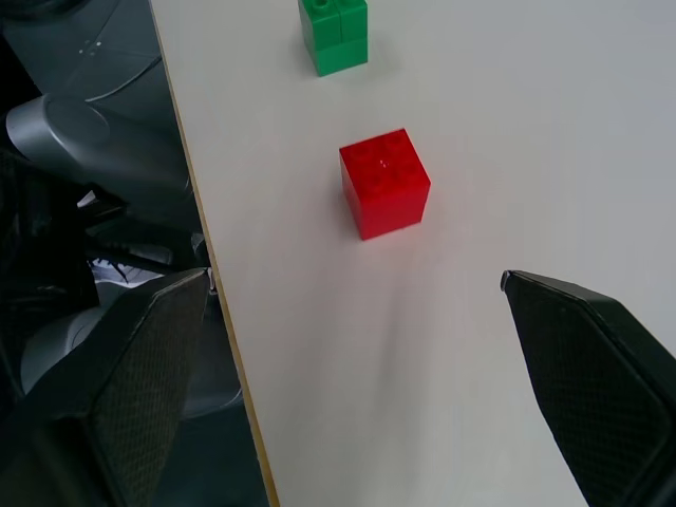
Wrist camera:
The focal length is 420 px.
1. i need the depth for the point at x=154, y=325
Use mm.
70
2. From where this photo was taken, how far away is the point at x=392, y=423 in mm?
172
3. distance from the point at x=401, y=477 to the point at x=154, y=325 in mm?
133
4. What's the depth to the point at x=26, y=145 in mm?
371
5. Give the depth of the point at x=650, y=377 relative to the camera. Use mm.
58
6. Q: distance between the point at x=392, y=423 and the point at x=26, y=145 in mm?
397
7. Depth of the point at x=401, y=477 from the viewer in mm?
163
